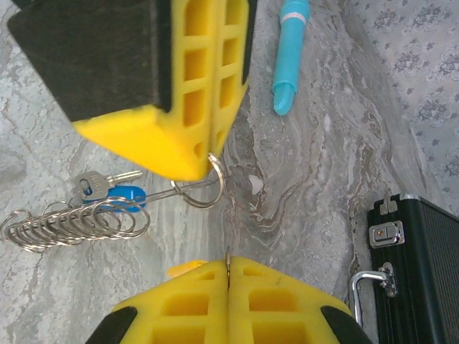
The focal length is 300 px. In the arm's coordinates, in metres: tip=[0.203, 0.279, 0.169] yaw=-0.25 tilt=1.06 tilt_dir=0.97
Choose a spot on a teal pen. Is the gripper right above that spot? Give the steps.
Teal pen: at (289, 50)
Spot straight below the gripper: (117, 306)
Offset right in the picture: about 0.166 m
Offset up in the picture: about 0.312 m
Picture right, in the arm's axes = (cos(yaw), sin(yaw)) = (cos(-0.25), sin(-0.25)) = (0.969, -0.247)
Picture up, in the arm's axes = (-sin(yaw), cos(yaw)) = (0.247, 0.969)
Move = offset right * picture right + offset up * picture up = 0.166 * (0.969, -0.247) + 0.312 * (0.247, 0.969) = (0.238, 0.261) m
Goal = tip + move = (0.203, 0.279) + (0.238, 0.261) = (0.441, 0.540) m
Distance to move = sqrt(0.238^2 + 0.261^2) = 0.353 m
Lined up (within 0.02 m)? 0.353 >= 0.02, so no
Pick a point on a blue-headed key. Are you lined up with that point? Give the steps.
Blue-headed key: at (126, 195)
Spot straight below the gripper: (117, 306)
Offset right in the picture: about -0.009 m, after correcting for the viewing angle (in raw pixels, the point is right of the landing spot)
Offset up in the picture: about 0.075 m
Picture right, in the arm's axes = (cos(yaw), sin(yaw)) = (cos(-0.25), sin(-0.25)) = (0.969, -0.247)
Picture up, in the arm's axes = (-sin(yaw), cos(yaw)) = (0.247, 0.969)
Move = offset right * picture right + offset up * picture up = -0.009 * (0.969, -0.247) + 0.075 * (0.247, 0.969) = (0.010, 0.075) m
Goal = tip + move = (0.203, 0.279) + (0.010, 0.075) = (0.213, 0.354) m
Distance to move = sqrt(0.010^2 + 0.075^2) = 0.076 m
Lined up (within 0.02 m)? 0.076 >= 0.02, so no
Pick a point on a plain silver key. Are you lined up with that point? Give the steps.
Plain silver key: at (95, 182)
Spot straight below the gripper: (117, 306)
Offset right in the picture: about -0.032 m
Offset up in the picture: about 0.085 m
Picture right, in the arm's axes = (cos(yaw), sin(yaw)) = (cos(-0.25), sin(-0.25)) = (0.969, -0.247)
Picture up, in the arm's axes = (-sin(yaw), cos(yaw)) = (0.247, 0.969)
Move = offset right * picture right + offset up * picture up = -0.032 * (0.969, -0.247) + 0.085 * (0.247, 0.969) = (-0.010, 0.090) m
Goal = tip + move = (0.203, 0.279) + (-0.010, 0.090) = (0.193, 0.369) m
Distance to move = sqrt((-0.010)^2 + 0.090^2) = 0.091 m
Lined up (within 0.02 m)? 0.091 >= 0.02, so no
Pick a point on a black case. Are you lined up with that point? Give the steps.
Black case: at (430, 261)
Spot straight below the gripper: (117, 306)
Offset right in the picture: about 0.290 m
Offset up in the picture: about 0.043 m
Picture right, in the arm's axes = (cos(yaw), sin(yaw)) = (cos(-0.25), sin(-0.25)) = (0.969, -0.247)
Picture up, in the arm's axes = (-sin(yaw), cos(yaw)) = (0.247, 0.969)
Move = offset right * picture right + offset up * picture up = 0.290 * (0.969, -0.247) + 0.043 * (0.247, 0.969) = (0.292, -0.030) m
Goal = tip + move = (0.203, 0.279) + (0.292, -0.030) = (0.495, 0.249) m
Distance to move = sqrt(0.292^2 + (-0.030)^2) = 0.294 m
Lined up (within 0.02 m)? 0.294 >= 0.02, so no
